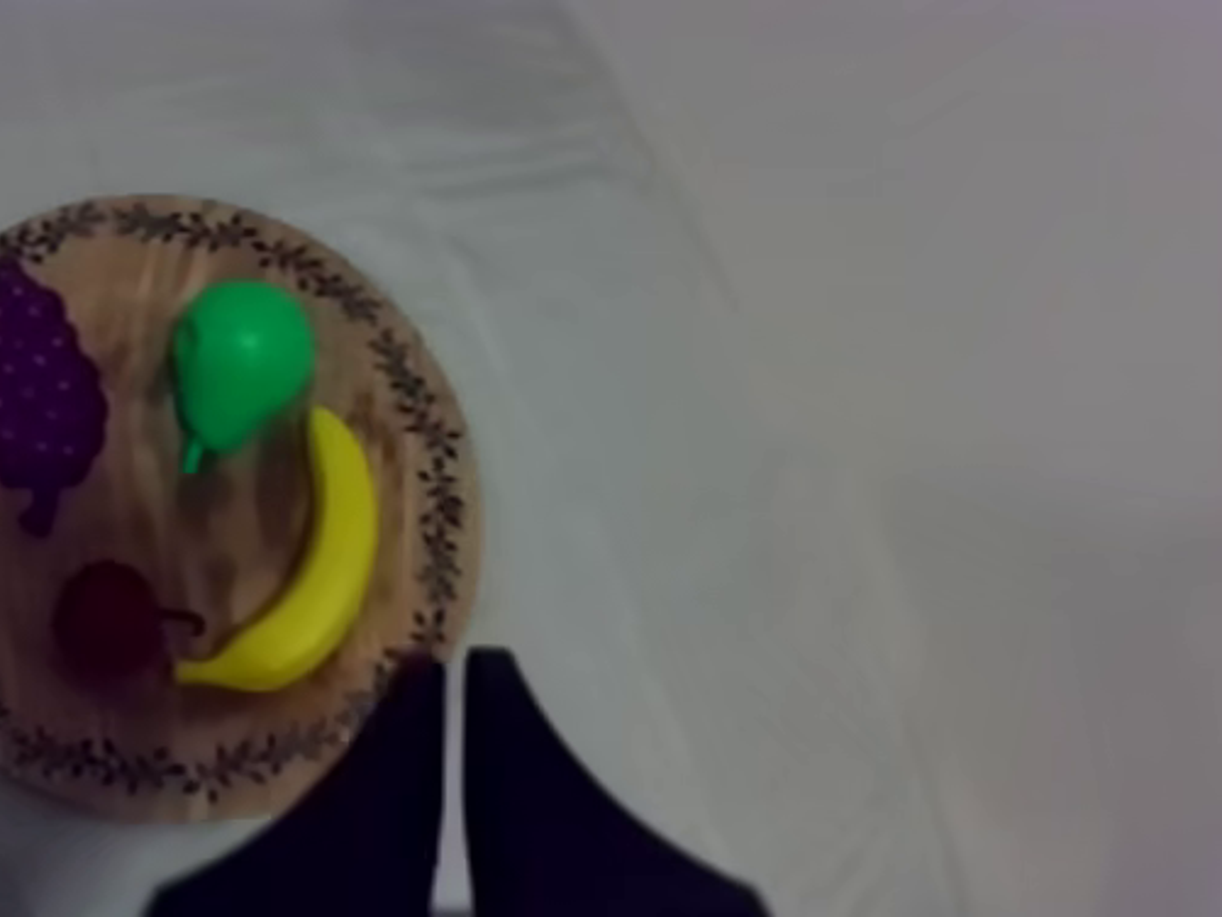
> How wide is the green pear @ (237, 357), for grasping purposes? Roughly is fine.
6 centimetres
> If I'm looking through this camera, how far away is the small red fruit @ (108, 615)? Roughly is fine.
36 centimetres
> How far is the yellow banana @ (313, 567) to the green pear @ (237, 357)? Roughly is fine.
10 centimetres
